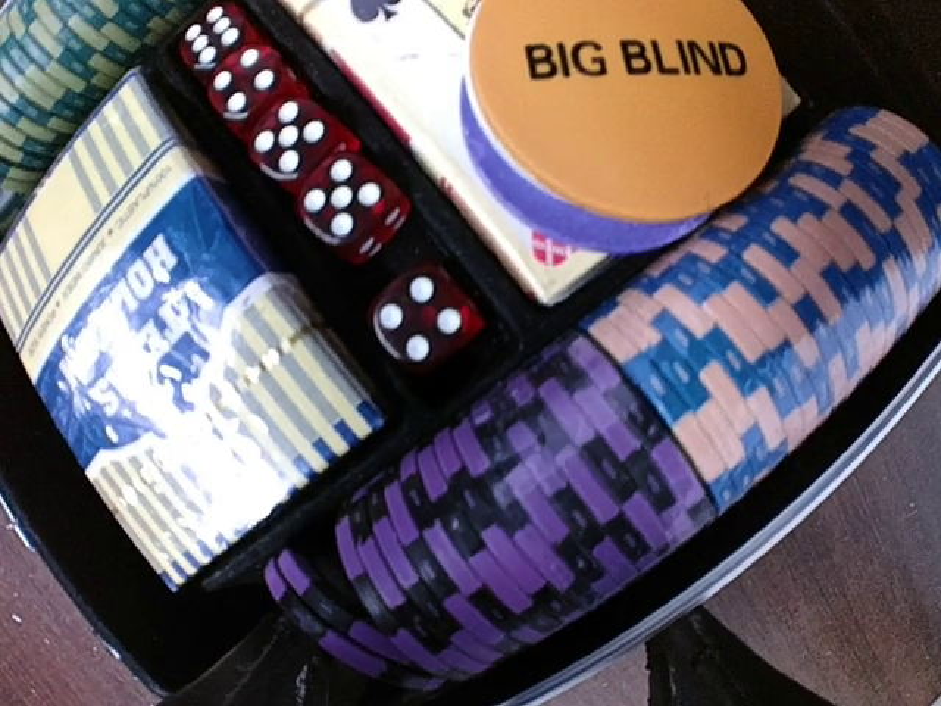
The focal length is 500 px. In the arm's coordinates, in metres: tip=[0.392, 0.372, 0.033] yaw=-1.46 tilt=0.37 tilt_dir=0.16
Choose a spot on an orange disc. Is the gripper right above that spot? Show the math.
Orange disc: pixel (632, 106)
Spot straight below the gripper: (485, 617)
Gap right in the picture ≈ 0.023 m
Gap up in the picture ≈ 0.089 m
Picture right, in the arm's axes = (cos(yaw), sin(yaw)) = (cos(-1.46), sin(-1.46)) = (0.111, -0.994)
Picture up, in the arm's axes = (-sin(yaw), cos(yaw)) = (0.994, 0.111)
Move = gap right * picture right + gap up * picture up = 0.023 * (0.111, -0.994) + 0.089 * (0.994, 0.111) = (0.091, -0.013) m
Goal = tip + move = (0.392, 0.372) + (0.091, -0.013) = (0.483, 0.359) m
Distance to move = sqrt(0.091^2 + (-0.013)^2) = 0.092 m
Lined up (within 0.02 m)? 0.092 >= 0.02, so no
